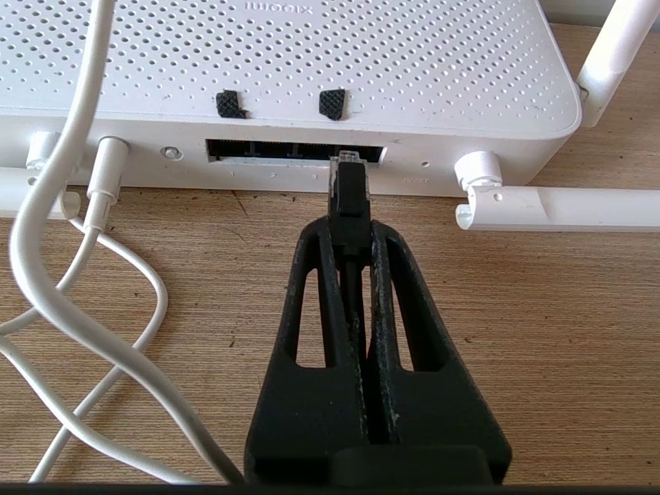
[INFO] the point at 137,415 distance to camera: 12cm.
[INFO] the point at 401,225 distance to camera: 16cm.
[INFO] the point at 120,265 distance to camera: 14cm.
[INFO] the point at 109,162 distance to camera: 13cm.
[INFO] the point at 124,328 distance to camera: 13cm.
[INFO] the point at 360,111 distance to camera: 14cm.
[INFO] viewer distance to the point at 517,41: 16cm.
